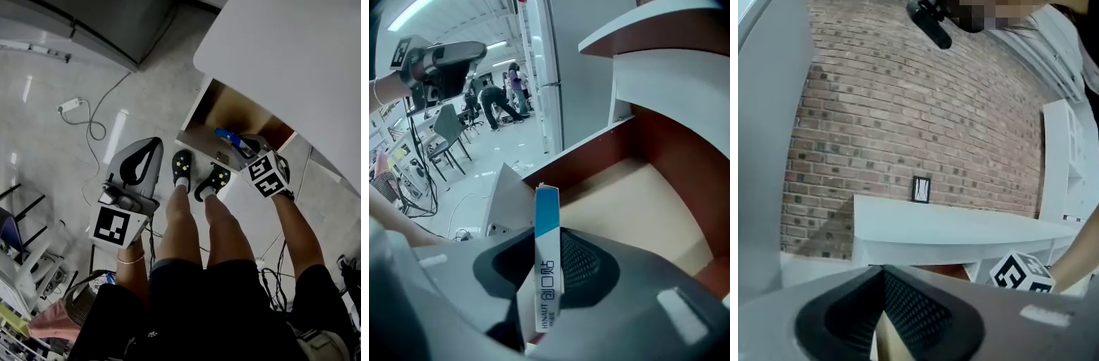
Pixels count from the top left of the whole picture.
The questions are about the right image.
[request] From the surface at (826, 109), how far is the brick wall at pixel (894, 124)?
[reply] ~0.391m
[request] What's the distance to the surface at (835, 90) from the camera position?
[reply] ~0.724m
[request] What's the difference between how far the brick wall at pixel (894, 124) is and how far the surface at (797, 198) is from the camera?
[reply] ~0.225m
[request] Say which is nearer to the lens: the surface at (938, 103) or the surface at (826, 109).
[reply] The surface at (826, 109)
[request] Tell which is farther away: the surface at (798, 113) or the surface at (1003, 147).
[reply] The surface at (1003, 147)
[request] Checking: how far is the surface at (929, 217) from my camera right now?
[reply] ~0.538m
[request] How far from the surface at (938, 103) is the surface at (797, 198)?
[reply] ~1.033m
